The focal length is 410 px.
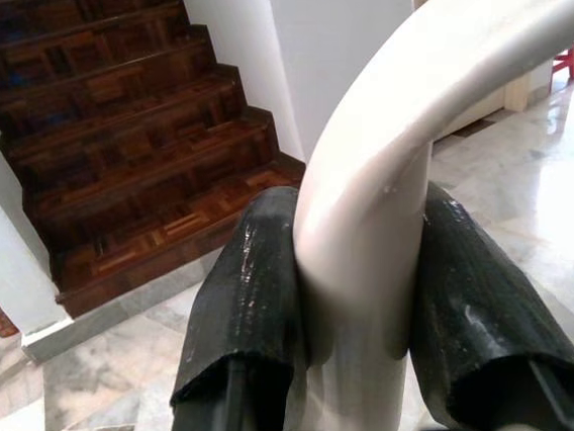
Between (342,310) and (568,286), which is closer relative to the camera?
(342,310)

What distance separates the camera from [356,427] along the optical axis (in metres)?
0.086

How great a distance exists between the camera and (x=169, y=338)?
1.218 meters

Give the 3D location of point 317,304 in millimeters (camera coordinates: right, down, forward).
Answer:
(5, 14, 66)

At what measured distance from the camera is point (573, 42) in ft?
0.205

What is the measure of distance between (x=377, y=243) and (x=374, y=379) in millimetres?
33

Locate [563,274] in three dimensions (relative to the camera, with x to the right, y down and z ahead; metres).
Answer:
(0.728, 0.155, 1.057)

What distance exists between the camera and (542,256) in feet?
3.704

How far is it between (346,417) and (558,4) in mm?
82

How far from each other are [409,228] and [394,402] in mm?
46

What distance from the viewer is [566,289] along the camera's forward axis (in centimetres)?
101.7

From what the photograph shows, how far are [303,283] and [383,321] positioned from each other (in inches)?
0.57

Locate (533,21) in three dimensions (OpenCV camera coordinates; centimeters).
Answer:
(3.8, -3.0, 6.2)

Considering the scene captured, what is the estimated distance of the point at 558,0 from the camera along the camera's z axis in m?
0.060

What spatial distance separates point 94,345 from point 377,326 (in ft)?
4.603

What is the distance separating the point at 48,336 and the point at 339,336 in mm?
1410

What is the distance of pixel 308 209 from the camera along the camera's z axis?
0.204 ft

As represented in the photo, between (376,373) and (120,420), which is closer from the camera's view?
(376,373)

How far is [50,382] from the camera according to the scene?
118.6 centimetres

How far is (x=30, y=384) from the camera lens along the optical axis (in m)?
1.197
